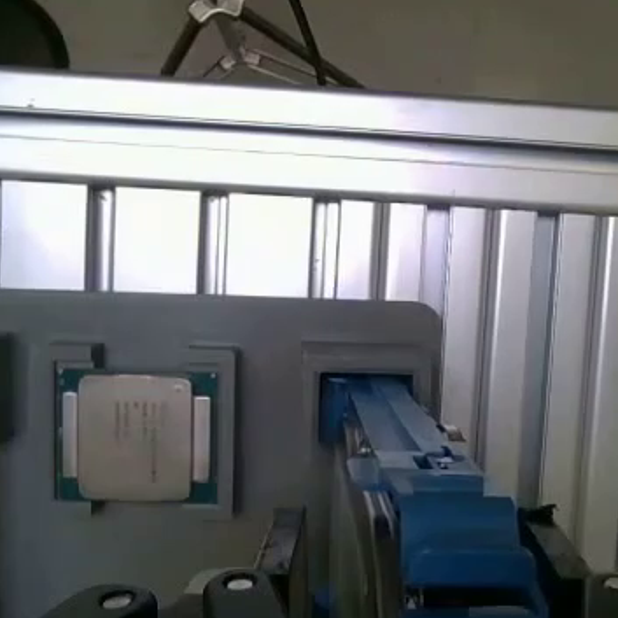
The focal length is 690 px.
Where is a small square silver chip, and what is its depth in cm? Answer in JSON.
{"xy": [133, 415], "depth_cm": 22.5}
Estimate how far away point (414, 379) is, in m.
0.23
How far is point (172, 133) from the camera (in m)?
0.24
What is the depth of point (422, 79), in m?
1.06
